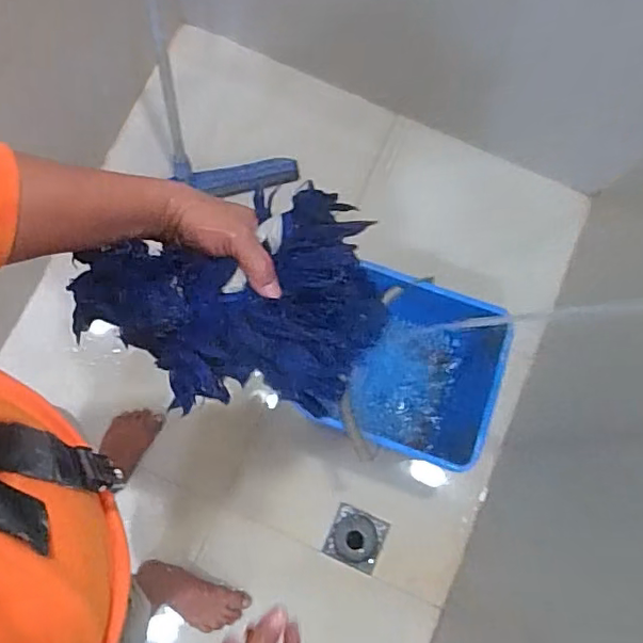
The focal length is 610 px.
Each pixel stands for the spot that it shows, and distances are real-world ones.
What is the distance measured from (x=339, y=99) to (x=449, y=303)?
64.4 cm

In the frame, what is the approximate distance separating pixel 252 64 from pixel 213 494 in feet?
3.312

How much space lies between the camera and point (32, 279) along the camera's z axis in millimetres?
1347

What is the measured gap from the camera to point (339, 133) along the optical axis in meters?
1.476

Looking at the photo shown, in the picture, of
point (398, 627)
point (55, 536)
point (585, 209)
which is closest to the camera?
point (55, 536)

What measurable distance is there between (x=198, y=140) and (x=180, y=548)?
950 millimetres

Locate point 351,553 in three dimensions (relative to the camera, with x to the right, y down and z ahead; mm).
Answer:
(62, 495, 1294)

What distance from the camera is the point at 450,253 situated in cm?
147.5

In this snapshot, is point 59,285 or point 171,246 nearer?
point 171,246

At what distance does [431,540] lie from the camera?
1.291m

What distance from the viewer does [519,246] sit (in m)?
1.451

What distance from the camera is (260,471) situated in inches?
53.64

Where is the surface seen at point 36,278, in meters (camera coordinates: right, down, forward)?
(-0.656, -0.098, 1.350)

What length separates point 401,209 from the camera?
147.0cm

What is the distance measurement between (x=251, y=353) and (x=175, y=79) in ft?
3.736

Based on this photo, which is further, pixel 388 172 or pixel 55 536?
pixel 388 172

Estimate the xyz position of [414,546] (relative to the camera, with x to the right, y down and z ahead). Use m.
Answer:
(0.192, 0.473, 1.291)

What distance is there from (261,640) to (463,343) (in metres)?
0.849

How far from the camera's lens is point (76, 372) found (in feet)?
4.338

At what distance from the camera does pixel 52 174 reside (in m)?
0.446

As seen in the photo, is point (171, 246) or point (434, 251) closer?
point (171, 246)

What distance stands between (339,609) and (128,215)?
106.1cm

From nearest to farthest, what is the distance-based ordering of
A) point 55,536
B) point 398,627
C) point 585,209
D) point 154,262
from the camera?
point 55,536 < point 154,262 < point 398,627 < point 585,209
